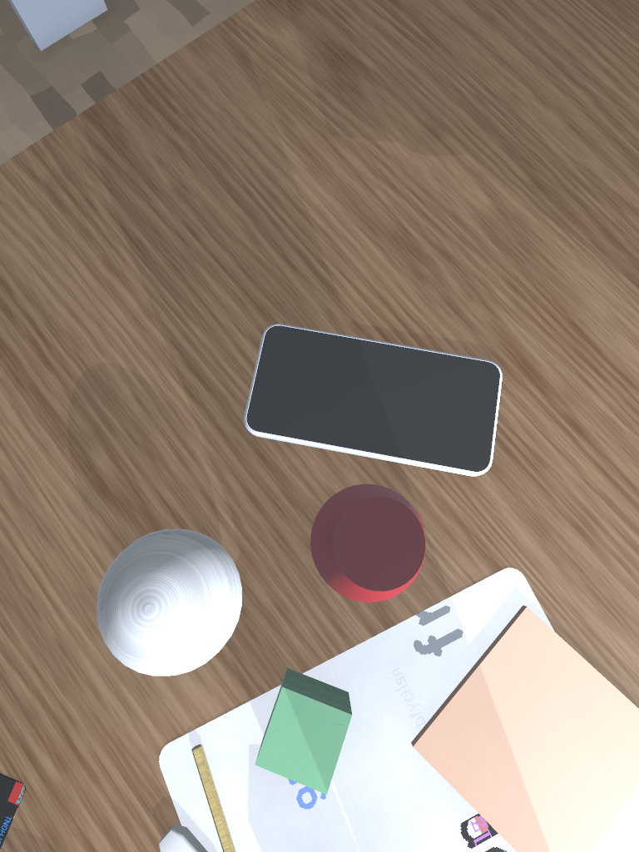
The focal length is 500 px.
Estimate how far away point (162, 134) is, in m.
0.358
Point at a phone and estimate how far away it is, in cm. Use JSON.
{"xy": [375, 399], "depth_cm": 30.6}
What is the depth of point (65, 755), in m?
0.274
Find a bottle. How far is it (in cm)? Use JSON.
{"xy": [368, 542], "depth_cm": 16.4}
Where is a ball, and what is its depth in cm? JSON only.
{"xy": [169, 602], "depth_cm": 22.4}
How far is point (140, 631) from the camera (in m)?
0.222
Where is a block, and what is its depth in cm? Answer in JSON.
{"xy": [305, 731], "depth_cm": 24.2}
